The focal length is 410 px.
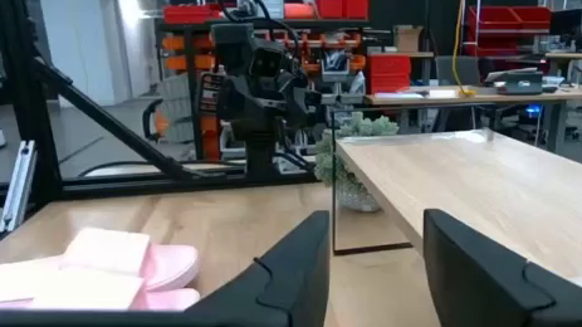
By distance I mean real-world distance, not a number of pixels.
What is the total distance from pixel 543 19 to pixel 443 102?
8.562 ft

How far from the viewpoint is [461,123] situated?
2715mm

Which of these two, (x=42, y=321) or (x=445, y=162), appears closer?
(x=42, y=321)

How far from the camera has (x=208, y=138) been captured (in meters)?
2.65

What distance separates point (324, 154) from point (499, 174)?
30.4 cm

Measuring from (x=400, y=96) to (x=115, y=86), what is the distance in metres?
4.14

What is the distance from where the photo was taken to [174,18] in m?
2.49

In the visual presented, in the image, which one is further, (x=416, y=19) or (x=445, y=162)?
(x=416, y=19)

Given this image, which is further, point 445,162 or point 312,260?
point 445,162

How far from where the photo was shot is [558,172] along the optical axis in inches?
12.40

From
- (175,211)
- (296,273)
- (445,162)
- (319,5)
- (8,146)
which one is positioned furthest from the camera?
(8,146)

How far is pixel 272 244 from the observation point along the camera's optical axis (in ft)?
1.77

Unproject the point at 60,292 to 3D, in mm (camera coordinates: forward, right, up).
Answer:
(350, -185, -104)

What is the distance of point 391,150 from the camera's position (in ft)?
1.39

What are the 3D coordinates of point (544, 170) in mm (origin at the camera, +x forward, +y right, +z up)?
(324, 217, -6)

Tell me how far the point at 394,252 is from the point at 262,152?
1.089ft

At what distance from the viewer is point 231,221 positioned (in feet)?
2.01

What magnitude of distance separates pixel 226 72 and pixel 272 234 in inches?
10.02

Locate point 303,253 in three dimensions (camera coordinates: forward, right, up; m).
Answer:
(0.078, 0.003, -0.017)

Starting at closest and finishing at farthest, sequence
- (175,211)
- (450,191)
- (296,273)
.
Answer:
1. (296,273)
2. (450,191)
3. (175,211)

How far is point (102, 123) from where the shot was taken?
70.7 cm

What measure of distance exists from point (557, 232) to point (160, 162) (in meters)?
0.64

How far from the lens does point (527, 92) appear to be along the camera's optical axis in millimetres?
2322
